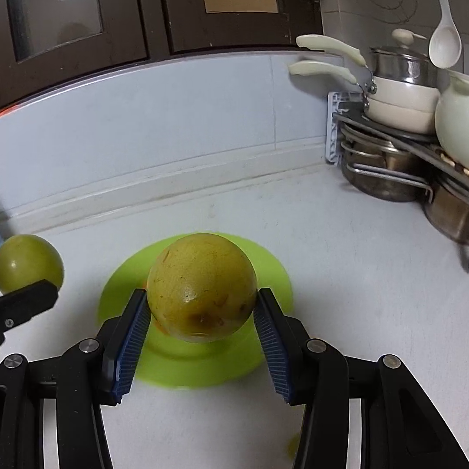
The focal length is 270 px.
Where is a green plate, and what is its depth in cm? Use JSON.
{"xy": [172, 363], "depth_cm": 23.0}
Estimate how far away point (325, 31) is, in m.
0.455
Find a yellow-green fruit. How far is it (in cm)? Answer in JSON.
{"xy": [201, 283], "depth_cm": 9.8}
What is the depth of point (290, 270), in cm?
32.3
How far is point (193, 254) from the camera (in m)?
0.104
